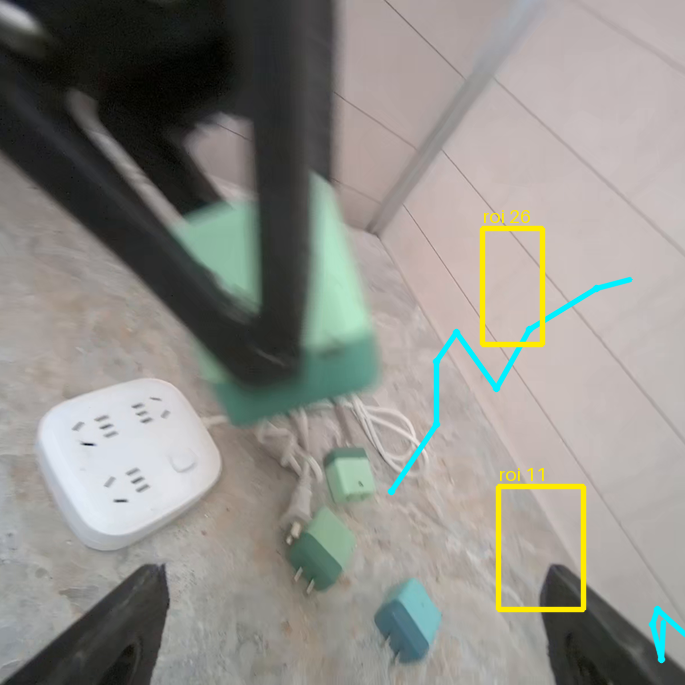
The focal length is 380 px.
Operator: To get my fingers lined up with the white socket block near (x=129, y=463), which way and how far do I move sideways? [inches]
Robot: 5.5 to the left
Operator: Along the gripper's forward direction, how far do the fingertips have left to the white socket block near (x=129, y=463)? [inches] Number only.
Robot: 5.7
